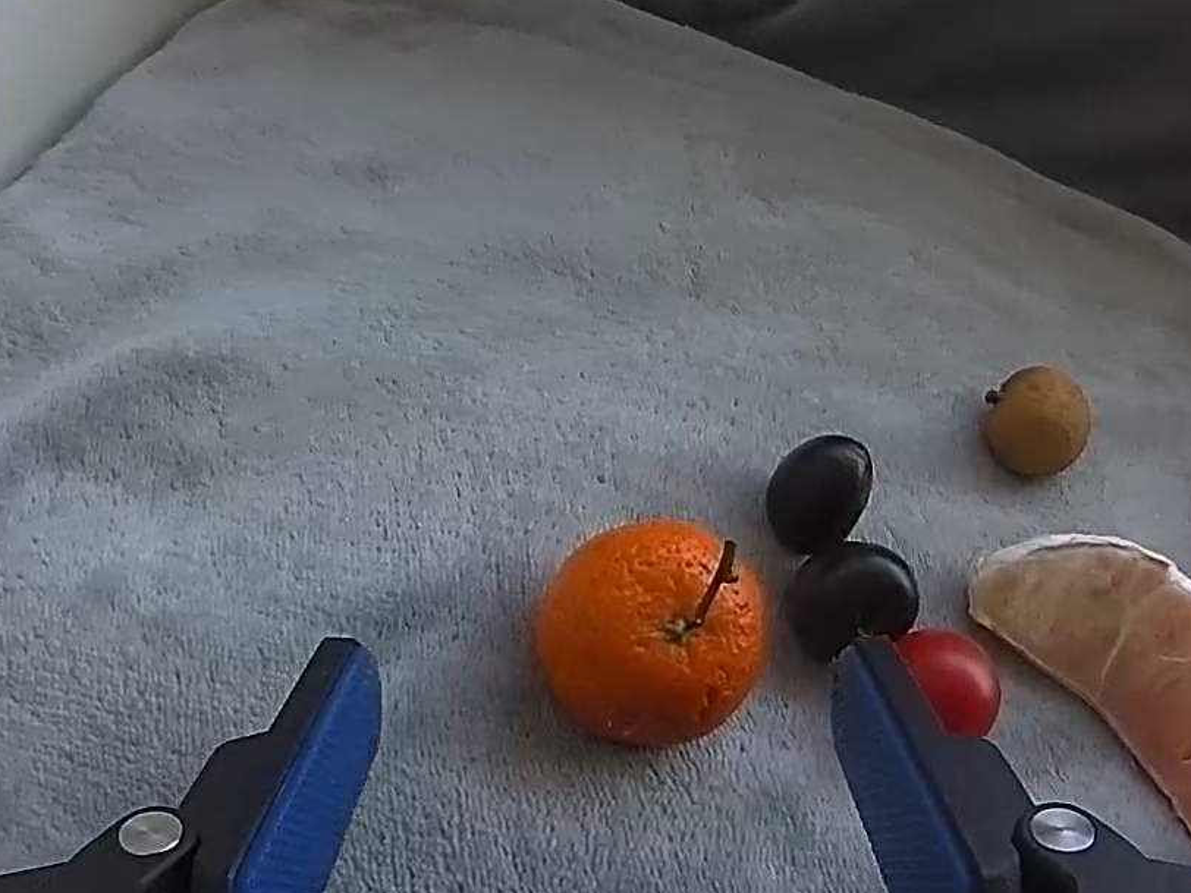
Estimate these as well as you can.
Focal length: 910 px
(1) Depth reading at the grey cushion @ (918, 31) in cm?
Solution: 32.2
(2) How wide is the stemmed mandarin @ (649, 626), for grasping purposes in cm?
Solution: 3.6
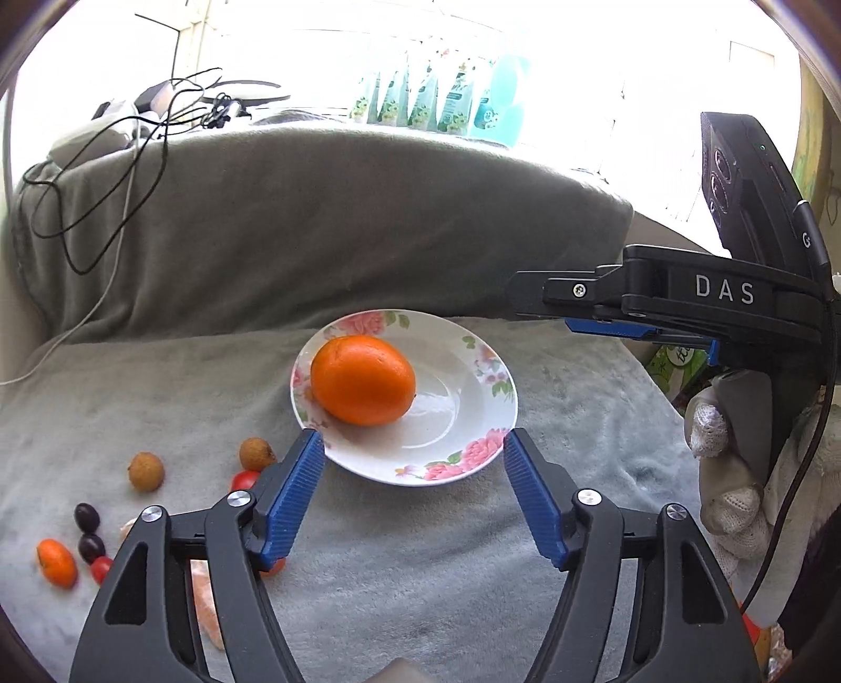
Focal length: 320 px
(3) Depth reading at the white floral plate @ (488, 436) in cm?
Solution: 22.9
(4) How wide is the large orange @ (363, 379), for grasping purposes in cm?
Solution: 7.2
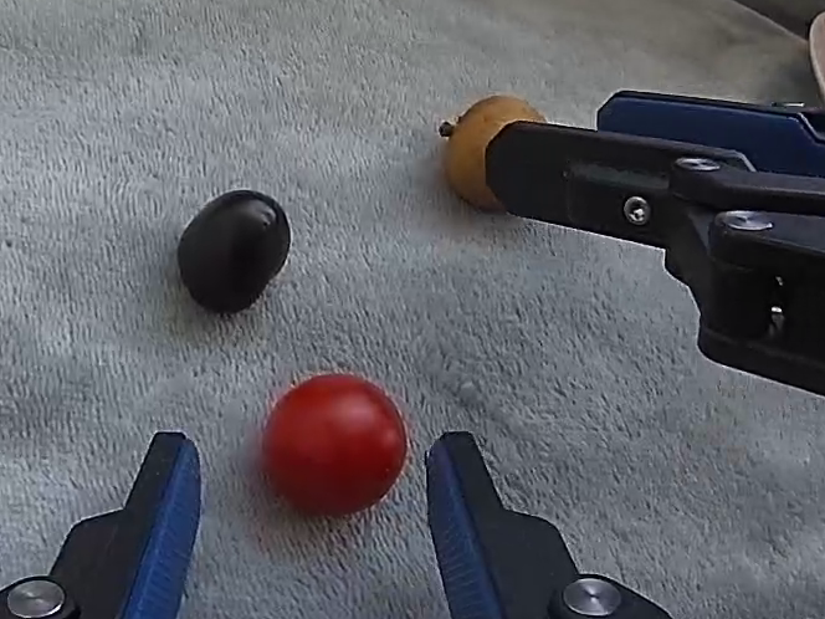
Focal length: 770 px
(5) Depth reading at the dark plum @ (231, 250) in cm?
Solution: 14.1
(6) How wide is the red tomato @ (336, 445), for grasping purposes in cm?
Solution: 2.5
